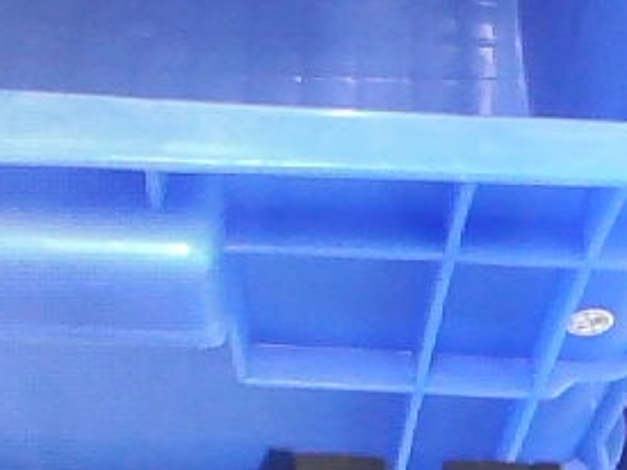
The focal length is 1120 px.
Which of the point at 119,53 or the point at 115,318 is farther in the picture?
the point at 119,53

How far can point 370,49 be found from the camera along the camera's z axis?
0.433m

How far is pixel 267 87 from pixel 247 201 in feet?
0.724

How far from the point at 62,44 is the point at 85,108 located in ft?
0.829

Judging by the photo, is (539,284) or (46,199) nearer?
(46,199)

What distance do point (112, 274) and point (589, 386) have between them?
0.124 meters

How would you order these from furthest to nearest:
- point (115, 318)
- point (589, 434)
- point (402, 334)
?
point (589, 434) > point (402, 334) > point (115, 318)

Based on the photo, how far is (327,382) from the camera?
0.248 metres

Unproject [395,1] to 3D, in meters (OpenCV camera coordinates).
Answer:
(0.033, -0.093, 0.453)

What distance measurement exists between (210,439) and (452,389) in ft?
0.229

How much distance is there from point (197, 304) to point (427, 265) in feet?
0.154

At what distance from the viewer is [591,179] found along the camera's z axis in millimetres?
184

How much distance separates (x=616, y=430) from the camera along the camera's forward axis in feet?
0.967

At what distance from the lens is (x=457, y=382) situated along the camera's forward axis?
24.6 cm

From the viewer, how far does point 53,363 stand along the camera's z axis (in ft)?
0.839

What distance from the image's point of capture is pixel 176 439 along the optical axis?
0.285 meters

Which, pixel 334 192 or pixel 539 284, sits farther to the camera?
pixel 539 284

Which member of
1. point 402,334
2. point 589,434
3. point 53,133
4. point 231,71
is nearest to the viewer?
point 53,133

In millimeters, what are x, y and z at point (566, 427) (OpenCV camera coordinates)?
(64, 49, 279)

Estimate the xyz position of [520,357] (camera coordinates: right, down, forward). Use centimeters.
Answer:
(4.7, 2.7, 25.0)

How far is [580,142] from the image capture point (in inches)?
7.36

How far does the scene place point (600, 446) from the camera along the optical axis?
0.937 feet
